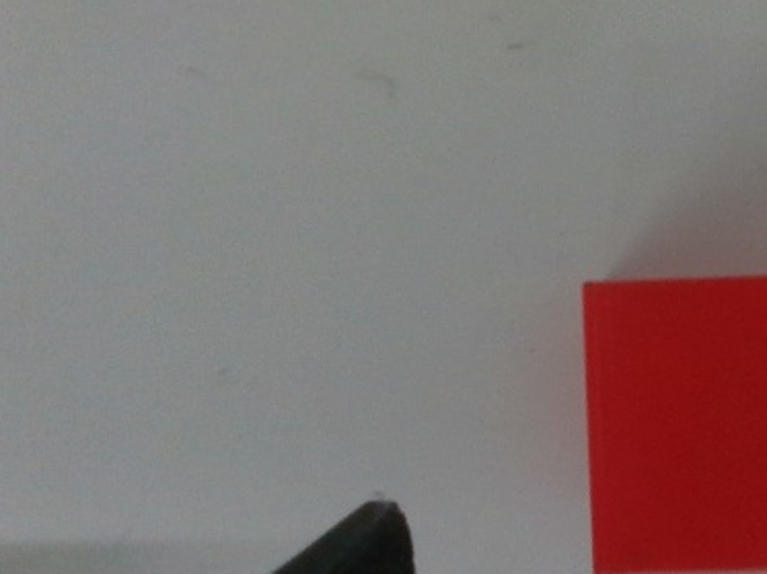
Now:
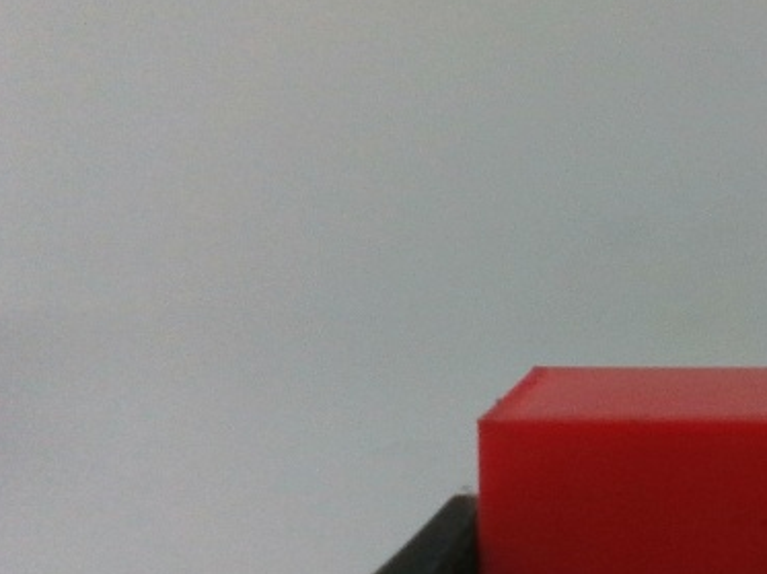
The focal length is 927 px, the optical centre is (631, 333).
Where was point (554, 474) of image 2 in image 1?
moved
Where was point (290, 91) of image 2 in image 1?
out of view
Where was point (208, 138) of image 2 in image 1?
out of view
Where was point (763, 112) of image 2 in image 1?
[124, 100]
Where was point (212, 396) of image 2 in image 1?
out of view
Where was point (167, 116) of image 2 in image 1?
out of view
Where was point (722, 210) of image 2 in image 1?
[63, 257]
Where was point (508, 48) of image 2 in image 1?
out of view
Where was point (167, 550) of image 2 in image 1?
out of view
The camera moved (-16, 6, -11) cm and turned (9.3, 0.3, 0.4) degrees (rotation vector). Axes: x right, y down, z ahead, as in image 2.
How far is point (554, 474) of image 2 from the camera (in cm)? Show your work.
In image 1: it moved, so can't triangulate
Depth ≈ 10.5 cm
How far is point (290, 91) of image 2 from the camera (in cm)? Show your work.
In image 1: out of view, so can't triangulate
Depth ≈ 32.7 cm
